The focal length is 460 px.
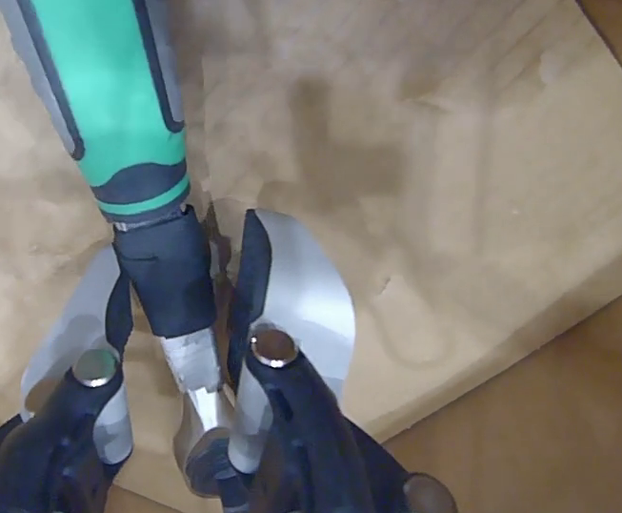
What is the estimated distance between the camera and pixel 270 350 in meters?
0.089

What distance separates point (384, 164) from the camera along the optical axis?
143 mm

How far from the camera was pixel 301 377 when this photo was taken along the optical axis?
0.086 metres

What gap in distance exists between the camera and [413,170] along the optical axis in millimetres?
147

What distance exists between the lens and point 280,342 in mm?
91

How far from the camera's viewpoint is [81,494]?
0.238ft

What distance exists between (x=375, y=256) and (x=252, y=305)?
69 millimetres

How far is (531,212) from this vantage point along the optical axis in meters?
0.164

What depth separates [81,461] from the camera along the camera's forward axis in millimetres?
73

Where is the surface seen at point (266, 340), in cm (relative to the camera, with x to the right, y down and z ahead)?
(-0.9, 1.7, 9.0)

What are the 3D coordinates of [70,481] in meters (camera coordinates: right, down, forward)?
(-0.039, 0.038, 0.070)

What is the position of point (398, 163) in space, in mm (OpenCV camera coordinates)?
(25, -26, 144)

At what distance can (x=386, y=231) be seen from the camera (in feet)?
0.517
